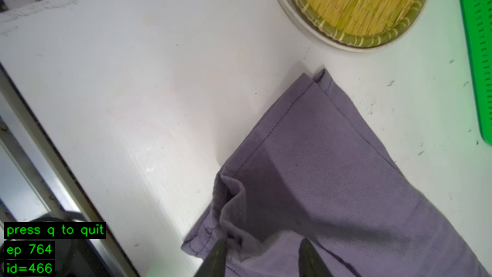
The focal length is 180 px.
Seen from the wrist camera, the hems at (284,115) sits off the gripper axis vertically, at 0.025 meters up.
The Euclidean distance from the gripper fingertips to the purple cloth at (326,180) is 0.136 meters.
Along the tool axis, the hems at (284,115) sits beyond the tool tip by 0.120 meters.
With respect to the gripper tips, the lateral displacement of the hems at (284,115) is 0.024 meters to the right.
